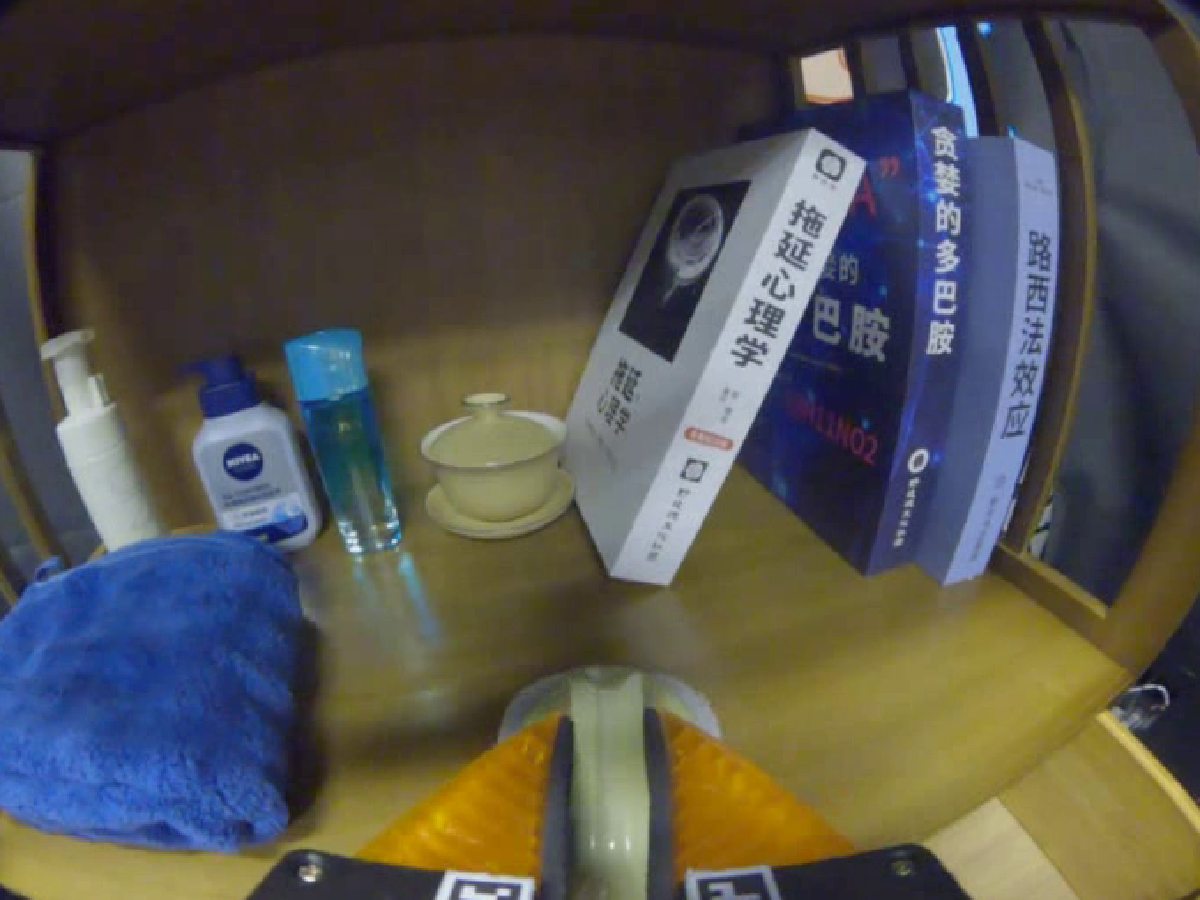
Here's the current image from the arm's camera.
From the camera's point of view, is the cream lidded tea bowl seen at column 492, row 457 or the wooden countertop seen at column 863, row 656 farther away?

The cream lidded tea bowl, by depth.

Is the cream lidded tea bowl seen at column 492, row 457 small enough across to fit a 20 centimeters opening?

yes

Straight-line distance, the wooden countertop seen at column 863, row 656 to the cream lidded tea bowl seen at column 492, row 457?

I get 0.207 meters.

